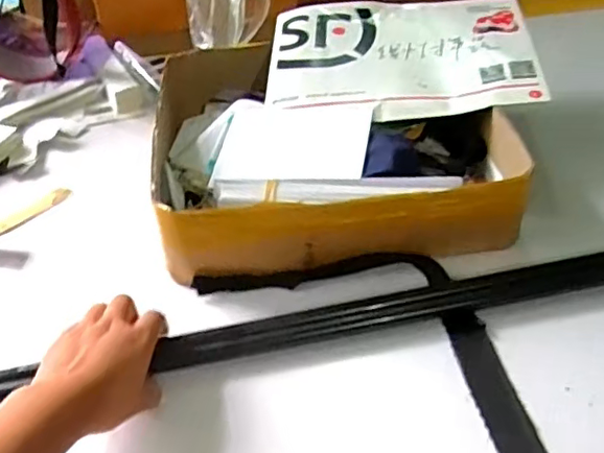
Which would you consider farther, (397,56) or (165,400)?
(397,56)

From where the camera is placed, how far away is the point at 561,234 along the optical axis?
24.50 inches

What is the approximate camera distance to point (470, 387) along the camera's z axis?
0.48m

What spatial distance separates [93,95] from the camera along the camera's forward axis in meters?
0.88

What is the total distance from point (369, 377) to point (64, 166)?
0.48 metres

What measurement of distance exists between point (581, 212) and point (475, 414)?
30.2cm

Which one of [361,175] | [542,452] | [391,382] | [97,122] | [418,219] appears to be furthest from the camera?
[97,122]

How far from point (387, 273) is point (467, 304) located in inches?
3.19

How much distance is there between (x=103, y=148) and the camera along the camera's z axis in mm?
793

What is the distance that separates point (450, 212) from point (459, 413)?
0.18m

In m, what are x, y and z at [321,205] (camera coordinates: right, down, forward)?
(0.017, -0.019, 0.534)

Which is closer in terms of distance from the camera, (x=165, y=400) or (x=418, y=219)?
(x=165, y=400)

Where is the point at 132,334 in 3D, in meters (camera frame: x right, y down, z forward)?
(-0.125, 0.080, 0.451)

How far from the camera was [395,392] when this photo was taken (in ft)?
1.61

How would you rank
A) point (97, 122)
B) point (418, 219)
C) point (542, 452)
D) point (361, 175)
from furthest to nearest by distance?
point (97, 122)
point (361, 175)
point (418, 219)
point (542, 452)

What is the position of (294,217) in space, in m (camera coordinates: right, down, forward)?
(-0.007, -0.008, 0.540)

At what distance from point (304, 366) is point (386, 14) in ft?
1.65

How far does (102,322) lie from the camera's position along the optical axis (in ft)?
1.53

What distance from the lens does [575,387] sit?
18.99 inches

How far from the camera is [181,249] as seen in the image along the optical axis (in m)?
0.55

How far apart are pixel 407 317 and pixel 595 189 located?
0.31 m

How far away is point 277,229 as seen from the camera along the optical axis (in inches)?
21.54

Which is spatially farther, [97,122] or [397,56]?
[97,122]
